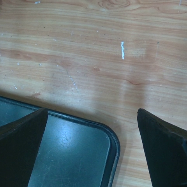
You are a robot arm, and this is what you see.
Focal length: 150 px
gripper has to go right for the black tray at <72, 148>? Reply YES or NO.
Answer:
NO.
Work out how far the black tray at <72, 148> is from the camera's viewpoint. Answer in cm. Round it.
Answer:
24
